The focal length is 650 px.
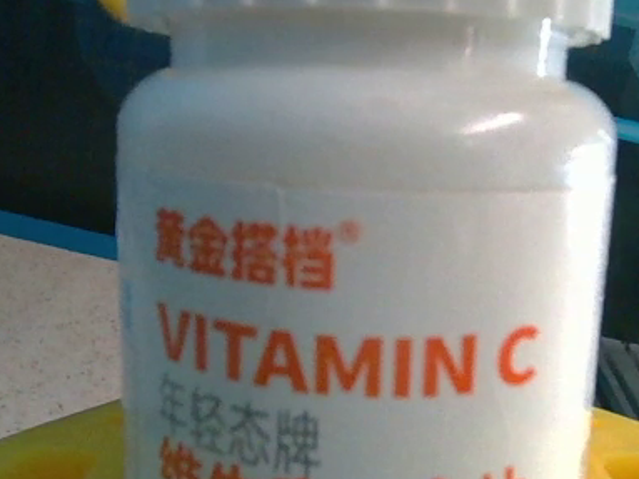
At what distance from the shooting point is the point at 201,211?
0.05 metres

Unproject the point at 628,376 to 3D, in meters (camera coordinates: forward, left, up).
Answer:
(0.587, -0.278, -0.123)

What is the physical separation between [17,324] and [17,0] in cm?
30.7

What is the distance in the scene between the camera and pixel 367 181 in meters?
0.05

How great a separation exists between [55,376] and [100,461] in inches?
15.91

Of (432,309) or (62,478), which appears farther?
(62,478)

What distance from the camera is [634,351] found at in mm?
631

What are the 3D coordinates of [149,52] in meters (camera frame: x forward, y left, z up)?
(0.595, 0.158, 0.174)

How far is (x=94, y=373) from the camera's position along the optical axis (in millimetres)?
452

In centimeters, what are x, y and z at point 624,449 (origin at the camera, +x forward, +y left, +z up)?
(7.2, -3.4, -2.3)

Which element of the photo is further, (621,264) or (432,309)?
(621,264)

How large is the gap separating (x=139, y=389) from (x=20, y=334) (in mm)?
465

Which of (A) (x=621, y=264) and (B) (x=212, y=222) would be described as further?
(A) (x=621, y=264)

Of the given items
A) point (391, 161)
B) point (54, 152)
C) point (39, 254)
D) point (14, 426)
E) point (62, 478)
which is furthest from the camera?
point (54, 152)

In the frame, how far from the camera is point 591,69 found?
21.83 inches

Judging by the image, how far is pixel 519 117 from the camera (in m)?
0.05

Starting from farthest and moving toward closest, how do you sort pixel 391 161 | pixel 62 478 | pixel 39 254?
pixel 39 254 → pixel 62 478 → pixel 391 161

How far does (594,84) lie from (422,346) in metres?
0.58

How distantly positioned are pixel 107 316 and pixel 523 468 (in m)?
0.50

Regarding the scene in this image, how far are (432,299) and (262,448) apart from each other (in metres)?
0.02

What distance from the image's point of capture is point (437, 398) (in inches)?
1.92

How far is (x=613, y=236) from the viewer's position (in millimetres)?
606

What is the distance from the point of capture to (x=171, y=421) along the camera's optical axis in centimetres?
5.4
